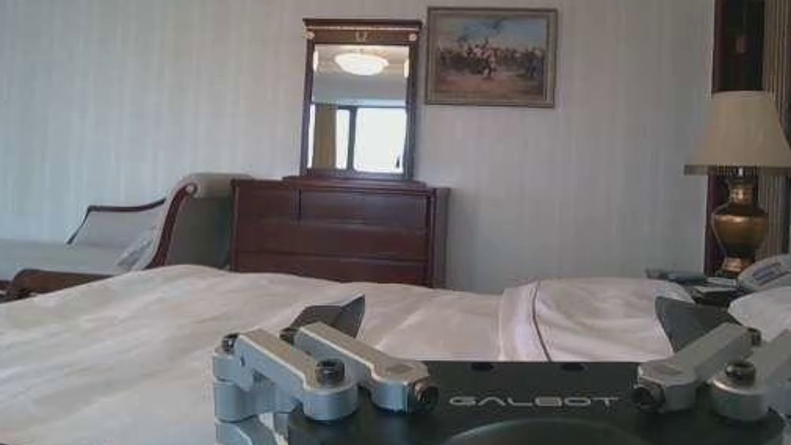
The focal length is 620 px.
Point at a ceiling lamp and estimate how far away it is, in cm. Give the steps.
Position in the image: (362, 65)
Edges: (337, 64), (387, 64)
Size in the image = 387 - 337 = 50 px
Real size ≈ 31.0 cm
Depth = focal length · real size / size in the image = 620 · 31.0 / 50 = 384.4 cm
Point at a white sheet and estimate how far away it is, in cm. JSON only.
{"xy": [102, 365], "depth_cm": 95.7}
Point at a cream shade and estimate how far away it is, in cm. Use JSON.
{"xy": [743, 138], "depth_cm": 224.3}
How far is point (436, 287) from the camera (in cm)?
337.4
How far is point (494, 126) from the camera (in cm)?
368.6
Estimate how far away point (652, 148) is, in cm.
360.3
